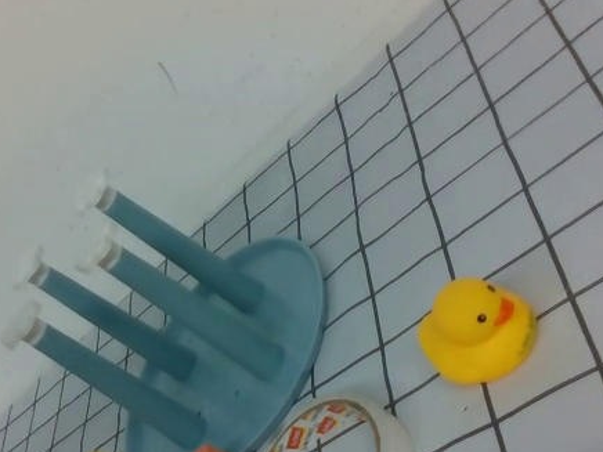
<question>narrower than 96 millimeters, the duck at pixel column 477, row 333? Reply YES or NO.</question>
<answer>YES</answer>
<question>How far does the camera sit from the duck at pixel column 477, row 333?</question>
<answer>Maybe 32.7 centimeters.</answer>
